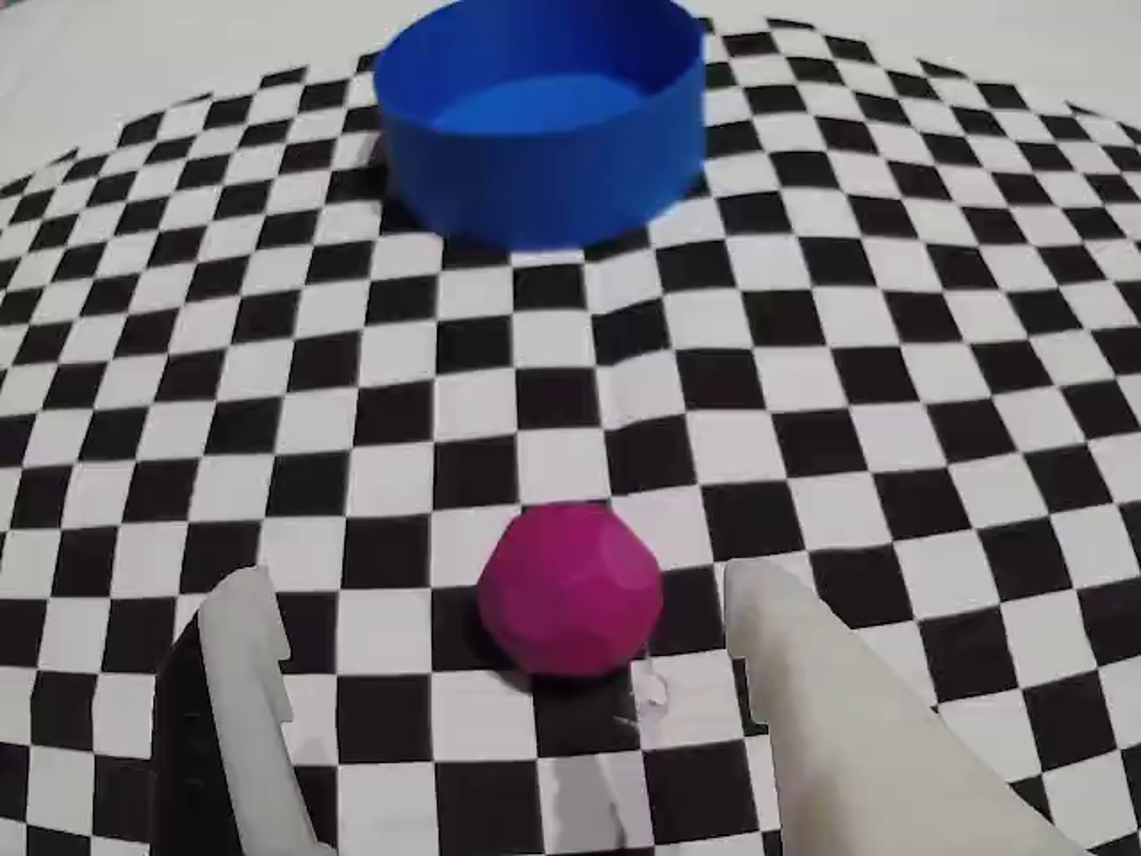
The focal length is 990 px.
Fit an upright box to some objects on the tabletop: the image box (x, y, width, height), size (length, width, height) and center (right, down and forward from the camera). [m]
- magenta polyhedron ball: [478, 505, 185, 173], [0.029, 0.029, 0.032], [0.000, 0.035, 0.179] m

